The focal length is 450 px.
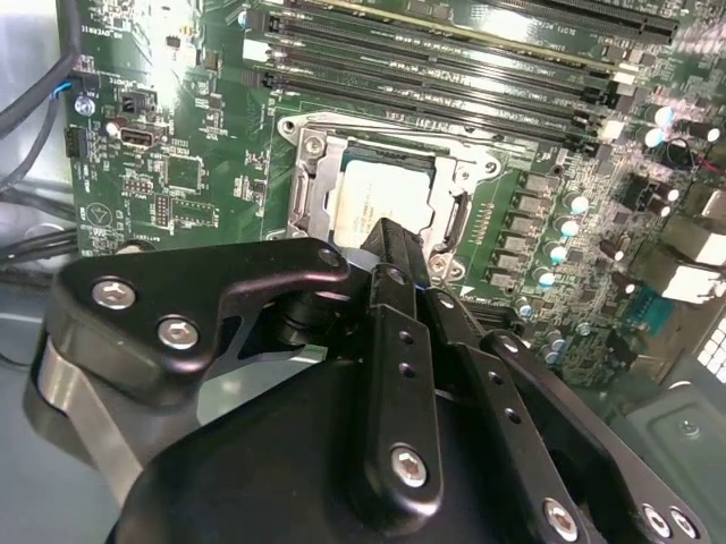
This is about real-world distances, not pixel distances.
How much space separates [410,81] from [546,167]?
0.08m

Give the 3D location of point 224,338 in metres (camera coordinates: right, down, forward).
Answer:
(-0.028, 0.014, 0.093)

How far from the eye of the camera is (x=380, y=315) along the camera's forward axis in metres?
0.10

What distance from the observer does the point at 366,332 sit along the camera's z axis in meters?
0.10

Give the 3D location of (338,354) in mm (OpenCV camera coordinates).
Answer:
(-6, 21, 111)

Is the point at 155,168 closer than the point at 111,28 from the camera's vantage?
No

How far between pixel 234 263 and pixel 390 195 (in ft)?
0.42

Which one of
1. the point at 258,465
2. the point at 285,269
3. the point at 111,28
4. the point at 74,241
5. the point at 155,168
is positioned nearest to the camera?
the point at 258,465

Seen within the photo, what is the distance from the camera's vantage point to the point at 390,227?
161 mm

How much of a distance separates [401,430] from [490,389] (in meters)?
0.03

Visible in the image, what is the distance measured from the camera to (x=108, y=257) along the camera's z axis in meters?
0.08

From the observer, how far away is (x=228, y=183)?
8.37 inches

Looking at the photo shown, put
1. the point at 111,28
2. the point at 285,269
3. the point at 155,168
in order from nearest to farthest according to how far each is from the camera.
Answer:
the point at 285,269 → the point at 111,28 → the point at 155,168

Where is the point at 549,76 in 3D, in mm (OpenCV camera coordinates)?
(82, -84, 193)

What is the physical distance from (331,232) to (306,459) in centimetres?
16.0

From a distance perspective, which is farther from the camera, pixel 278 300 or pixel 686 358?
pixel 686 358

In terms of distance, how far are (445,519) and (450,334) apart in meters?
0.05

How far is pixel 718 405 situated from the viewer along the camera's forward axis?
204mm

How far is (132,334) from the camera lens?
0.07 m

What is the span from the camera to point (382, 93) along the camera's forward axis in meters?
0.19

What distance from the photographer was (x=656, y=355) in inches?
9.35

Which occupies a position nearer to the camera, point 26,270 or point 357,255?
point 357,255

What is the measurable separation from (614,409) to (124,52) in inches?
11.34
